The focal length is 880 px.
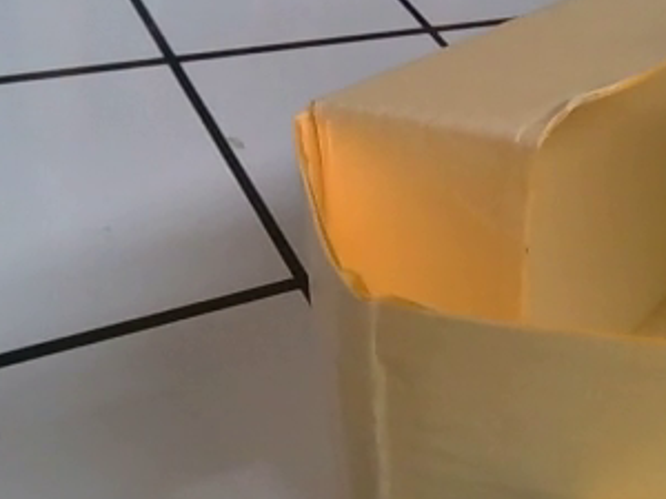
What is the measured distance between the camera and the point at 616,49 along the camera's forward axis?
12.1cm

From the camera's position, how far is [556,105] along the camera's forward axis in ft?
0.338

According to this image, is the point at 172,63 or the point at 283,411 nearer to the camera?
the point at 283,411

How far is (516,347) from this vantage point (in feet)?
0.266

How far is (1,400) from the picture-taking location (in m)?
0.191

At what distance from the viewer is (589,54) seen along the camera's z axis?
0.394ft

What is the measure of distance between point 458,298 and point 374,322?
28 millimetres

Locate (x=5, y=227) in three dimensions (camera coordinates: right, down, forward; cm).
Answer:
(-8.1, -0.6, 22.5)

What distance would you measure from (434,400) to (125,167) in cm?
17.7

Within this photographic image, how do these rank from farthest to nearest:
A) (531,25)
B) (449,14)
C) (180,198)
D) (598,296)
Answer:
(449,14), (180,198), (598,296), (531,25)

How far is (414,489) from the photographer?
3.64 inches

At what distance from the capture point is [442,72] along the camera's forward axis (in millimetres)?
123

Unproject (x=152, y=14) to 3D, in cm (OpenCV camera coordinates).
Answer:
(-6.1, -8.0, 30.3)

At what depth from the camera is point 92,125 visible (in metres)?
0.257

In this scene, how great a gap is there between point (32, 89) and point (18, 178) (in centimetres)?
3.8

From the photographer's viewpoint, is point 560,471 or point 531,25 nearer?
point 560,471

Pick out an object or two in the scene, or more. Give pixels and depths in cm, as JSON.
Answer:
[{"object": "box", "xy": [596, 209], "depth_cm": 20.2}]

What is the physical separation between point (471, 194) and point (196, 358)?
0.383 feet
